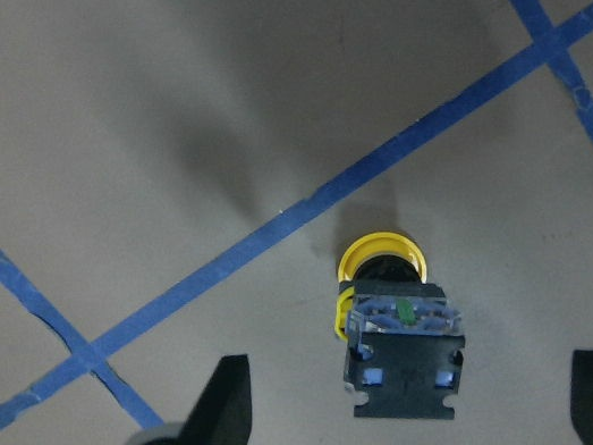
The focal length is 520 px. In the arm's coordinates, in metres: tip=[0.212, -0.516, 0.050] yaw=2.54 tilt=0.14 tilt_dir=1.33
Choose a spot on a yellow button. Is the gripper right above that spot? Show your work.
Yellow button: at (397, 326)
Where the gripper would land: (405, 357)
Error right in the image ≈ -0.002 m
Error up in the image ≈ 0.008 m
Image right, in the arm's axes = (cos(yaw), sin(yaw)) = (cos(2.54), sin(2.54)) = (-0.824, 0.566)
Image up, in the arm's axes = (-sin(yaw), cos(yaw)) = (-0.566, -0.824)
Move = error right × image right + error up × image up = -0.002 × (-0.824, 0.566) + 0.008 × (-0.566, -0.824) = (-0.003, -0.008) m
Target = tip + move = (0.212, -0.516) + (-0.003, -0.008) = (0.209, -0.524) m
Length of the move = √((-0.003)² + (-0.008)²) = 0.009 m
Lined up (within 0.02 m)? 0.009 < 0.02, so yes
